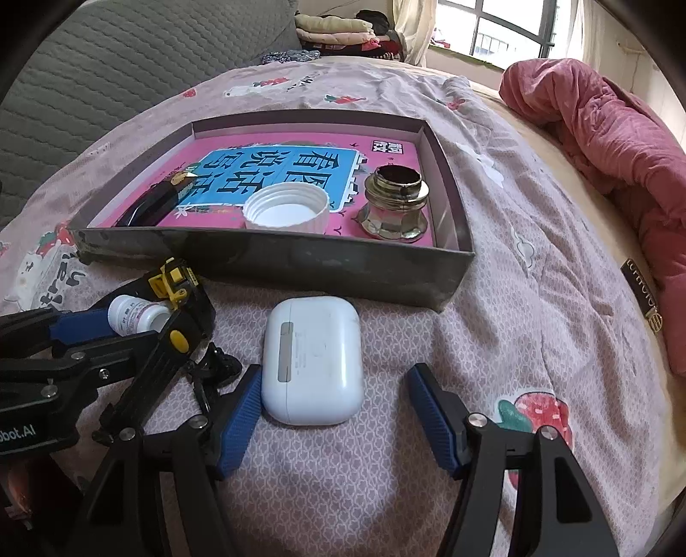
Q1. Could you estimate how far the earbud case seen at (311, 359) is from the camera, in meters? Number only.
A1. 0.104

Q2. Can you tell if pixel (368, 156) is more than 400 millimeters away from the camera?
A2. No.

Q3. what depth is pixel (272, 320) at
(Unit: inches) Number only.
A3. 4.5

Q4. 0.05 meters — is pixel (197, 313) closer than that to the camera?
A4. No.

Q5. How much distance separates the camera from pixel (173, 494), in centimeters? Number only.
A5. 7.3

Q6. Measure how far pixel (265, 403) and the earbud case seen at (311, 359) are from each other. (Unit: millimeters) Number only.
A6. 27

